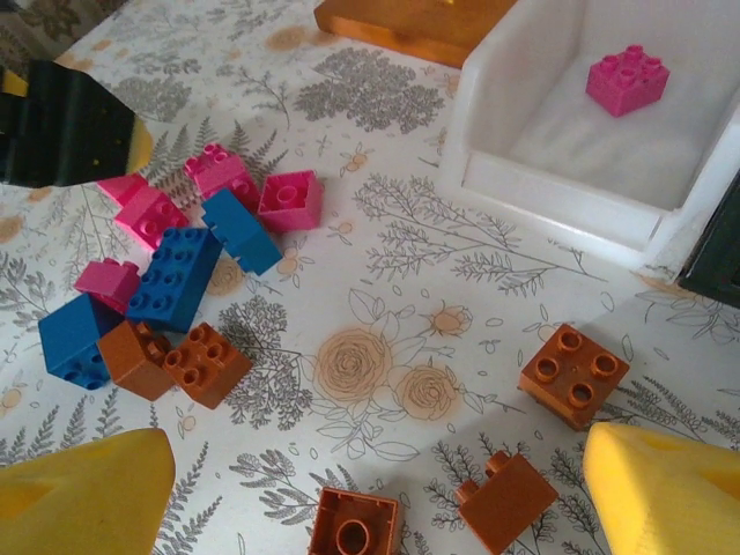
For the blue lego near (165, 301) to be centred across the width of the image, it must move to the right.
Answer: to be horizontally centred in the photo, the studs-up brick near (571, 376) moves left.
